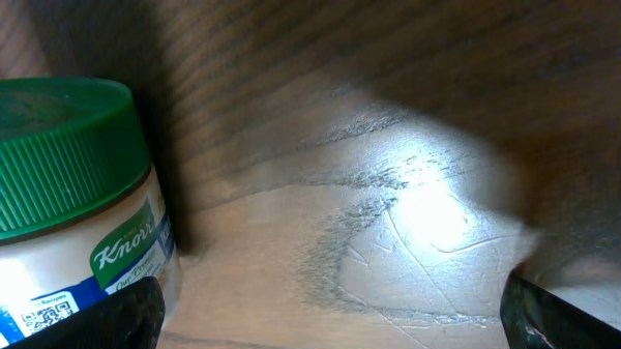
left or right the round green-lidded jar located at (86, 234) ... left
